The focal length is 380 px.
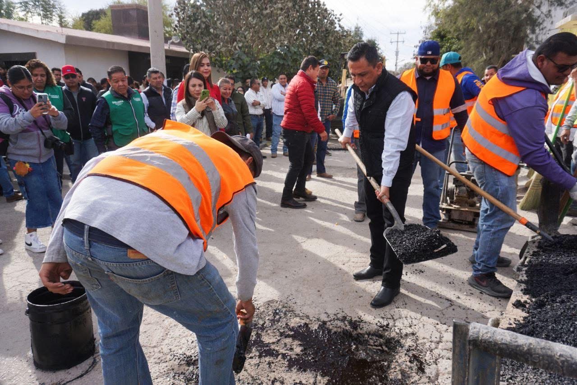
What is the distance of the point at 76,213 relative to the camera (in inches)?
56.4

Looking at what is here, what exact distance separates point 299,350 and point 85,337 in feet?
4.68

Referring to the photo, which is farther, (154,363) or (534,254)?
(534,254)

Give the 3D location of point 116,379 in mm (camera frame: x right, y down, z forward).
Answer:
(-770, 838, 1727)

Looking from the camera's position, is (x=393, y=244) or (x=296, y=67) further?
(x=296, y=67)

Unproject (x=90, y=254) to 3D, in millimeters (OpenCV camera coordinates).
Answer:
(-750, 234, 1455)

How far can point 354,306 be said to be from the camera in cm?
318

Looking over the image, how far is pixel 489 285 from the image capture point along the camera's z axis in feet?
10.9

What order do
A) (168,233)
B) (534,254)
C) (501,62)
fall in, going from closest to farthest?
1. (168,233)
2. (534,254)
3. (501,62)

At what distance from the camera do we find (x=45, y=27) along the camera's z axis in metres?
14.3

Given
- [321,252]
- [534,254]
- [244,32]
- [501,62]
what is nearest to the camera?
[534,254]

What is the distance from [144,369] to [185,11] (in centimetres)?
1344

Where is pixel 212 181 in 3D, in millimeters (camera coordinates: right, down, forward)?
(-318, -45, 1601)

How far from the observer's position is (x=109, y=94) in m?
4.66

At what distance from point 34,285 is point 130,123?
2162 millimetres

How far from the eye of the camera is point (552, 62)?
2717 mm

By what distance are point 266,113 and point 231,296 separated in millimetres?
10303

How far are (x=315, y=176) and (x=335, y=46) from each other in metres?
11.6

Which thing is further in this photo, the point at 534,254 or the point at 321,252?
the point at 321,252

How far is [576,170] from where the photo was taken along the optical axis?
4176mm

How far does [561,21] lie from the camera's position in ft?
39.6

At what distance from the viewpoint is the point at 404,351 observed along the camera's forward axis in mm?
2631

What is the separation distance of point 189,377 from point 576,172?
4.35 metres
